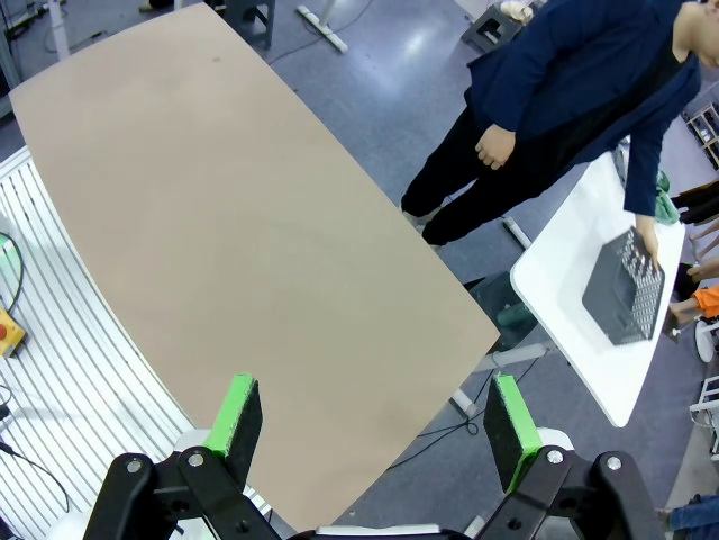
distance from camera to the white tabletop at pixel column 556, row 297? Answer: That's 1.00 m.
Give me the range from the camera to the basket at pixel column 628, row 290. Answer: That's 0.99 m.
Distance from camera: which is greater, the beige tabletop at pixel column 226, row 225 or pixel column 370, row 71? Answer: Pixel column 370, row 71 is farther.
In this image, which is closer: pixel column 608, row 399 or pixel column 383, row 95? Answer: Pretty sure it's pixel column 608, row 399.
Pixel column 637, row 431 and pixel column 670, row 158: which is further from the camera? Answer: Farther: pixel column 670, row 158
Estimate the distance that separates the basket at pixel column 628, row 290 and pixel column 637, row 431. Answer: roughly 1.93 m
